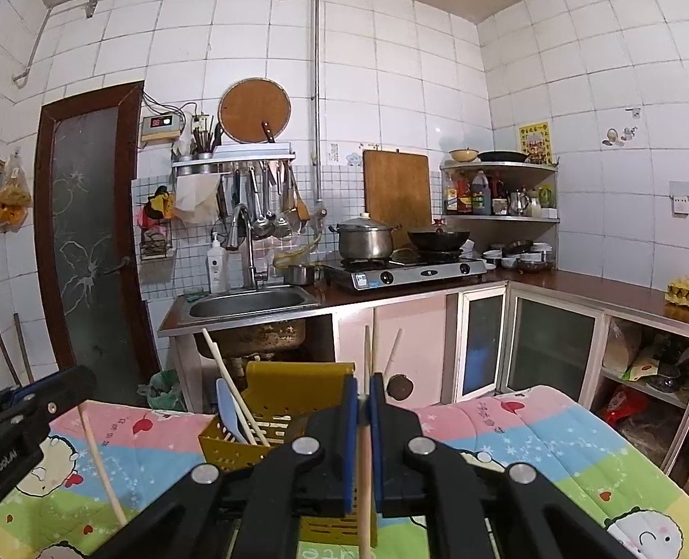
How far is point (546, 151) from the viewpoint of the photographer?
5.489 feet

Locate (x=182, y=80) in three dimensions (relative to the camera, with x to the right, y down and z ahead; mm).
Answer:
(-842, -1032, 1297)

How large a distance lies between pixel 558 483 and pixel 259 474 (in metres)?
0.370

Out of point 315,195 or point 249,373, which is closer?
point 249,373

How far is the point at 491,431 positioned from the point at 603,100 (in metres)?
1.942

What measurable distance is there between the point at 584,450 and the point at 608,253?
5.391ft

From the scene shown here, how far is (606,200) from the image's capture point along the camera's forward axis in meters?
1.347

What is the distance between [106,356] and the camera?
136.6 centimetres

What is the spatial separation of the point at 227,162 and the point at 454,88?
1594 mm

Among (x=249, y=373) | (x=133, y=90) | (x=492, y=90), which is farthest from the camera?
(x=492, y=90)

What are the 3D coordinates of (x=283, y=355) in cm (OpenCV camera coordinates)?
(-26.9, 33.2, 139.5)

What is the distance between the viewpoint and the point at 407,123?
180.4 centimetres

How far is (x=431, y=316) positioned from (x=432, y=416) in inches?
39.41

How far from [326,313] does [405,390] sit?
58.4 centimetres

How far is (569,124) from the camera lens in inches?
57.59

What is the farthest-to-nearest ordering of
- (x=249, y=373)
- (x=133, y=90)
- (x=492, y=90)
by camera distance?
(x=492, y=90) → (x=133, y=90) → (x=249, y=373)

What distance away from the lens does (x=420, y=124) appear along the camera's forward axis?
184.0 cm

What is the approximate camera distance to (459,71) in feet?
6.233

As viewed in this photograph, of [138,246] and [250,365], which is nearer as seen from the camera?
[250,365]

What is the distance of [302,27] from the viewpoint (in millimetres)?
1467

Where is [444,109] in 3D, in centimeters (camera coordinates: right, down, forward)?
(65.0, -114.1, 189.3)

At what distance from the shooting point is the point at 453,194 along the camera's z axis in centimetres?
191.2

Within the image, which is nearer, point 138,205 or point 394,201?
point 138,205
